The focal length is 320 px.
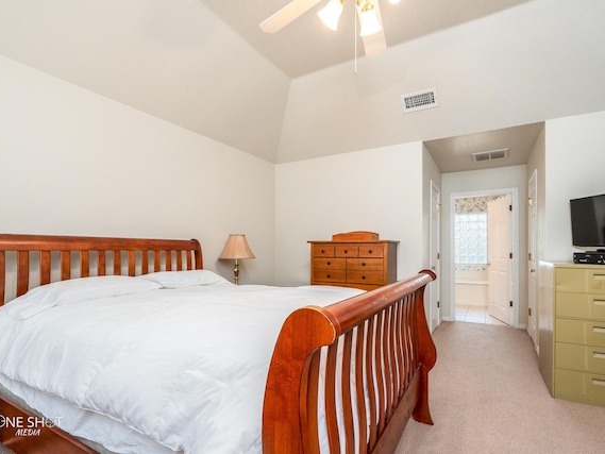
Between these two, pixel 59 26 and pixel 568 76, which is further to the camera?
pixel 568 76

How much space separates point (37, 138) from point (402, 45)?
303cm

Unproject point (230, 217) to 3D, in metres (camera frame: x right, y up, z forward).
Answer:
(-0.87, 0.12, 3.88)

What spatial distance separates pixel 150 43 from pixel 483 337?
188 inches

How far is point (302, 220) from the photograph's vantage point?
4438mm

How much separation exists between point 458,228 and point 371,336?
6.62 meters

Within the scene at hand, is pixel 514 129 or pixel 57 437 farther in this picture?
pixel 514 129

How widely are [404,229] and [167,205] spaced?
2605 millimetres

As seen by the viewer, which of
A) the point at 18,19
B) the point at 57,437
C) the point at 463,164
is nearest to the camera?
the point at 57,437

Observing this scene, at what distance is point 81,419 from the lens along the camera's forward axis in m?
1.31

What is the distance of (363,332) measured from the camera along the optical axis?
1.20 m

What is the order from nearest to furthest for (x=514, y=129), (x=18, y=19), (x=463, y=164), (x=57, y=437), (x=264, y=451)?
1. (x=264, y=451)
2. (x=57, y=437)
3. (x=18, y=19)
4. (x=514, y=129)
5. (x=463, y=164)

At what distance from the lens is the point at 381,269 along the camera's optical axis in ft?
11.0

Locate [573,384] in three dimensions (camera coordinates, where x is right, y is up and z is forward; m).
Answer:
(2.10, -1.22, 2.35)

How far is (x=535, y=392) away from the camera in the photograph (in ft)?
8.15

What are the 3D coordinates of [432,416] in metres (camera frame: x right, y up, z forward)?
(0.91, -1.32, 2.16)

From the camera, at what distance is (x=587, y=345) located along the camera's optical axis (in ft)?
7.61

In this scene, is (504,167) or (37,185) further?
(504,167)

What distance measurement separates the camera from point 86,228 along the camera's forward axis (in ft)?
8.46

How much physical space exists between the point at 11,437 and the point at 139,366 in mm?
1184

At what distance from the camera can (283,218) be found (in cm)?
461

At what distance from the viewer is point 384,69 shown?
3082 millimetres

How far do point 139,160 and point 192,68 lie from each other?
96cm
